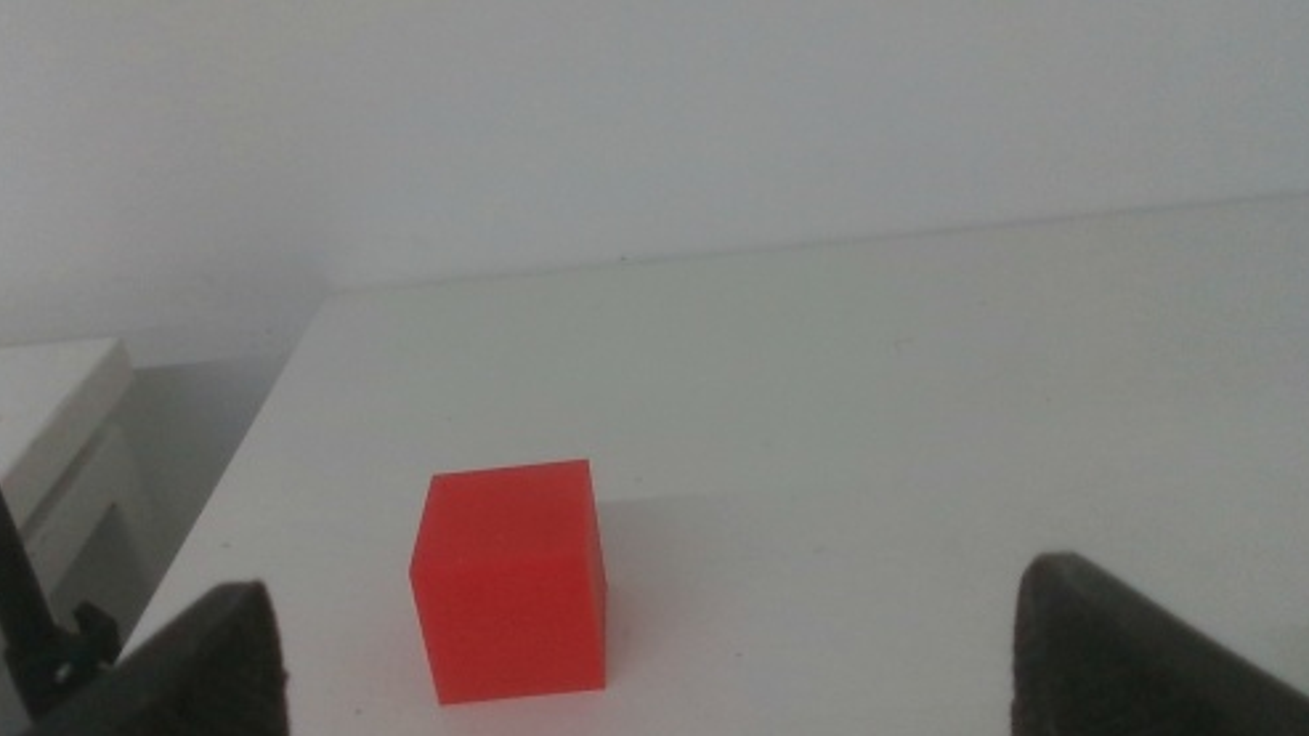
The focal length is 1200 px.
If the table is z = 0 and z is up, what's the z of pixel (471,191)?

It's 54 mm up.

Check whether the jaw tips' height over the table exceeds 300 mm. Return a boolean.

False

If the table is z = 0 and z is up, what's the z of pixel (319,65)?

Its height is 128 mm.

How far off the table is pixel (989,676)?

It's 0 mm up.

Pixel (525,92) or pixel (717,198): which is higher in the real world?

It's pixel (525,92).

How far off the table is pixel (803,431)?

Its height is 0 mm.

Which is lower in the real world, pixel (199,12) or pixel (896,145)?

It's pixel (896,145).

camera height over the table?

It's 252 mm up.

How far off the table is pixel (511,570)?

Its height is 52 mm.

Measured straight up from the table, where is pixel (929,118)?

Its height is 65 mm.

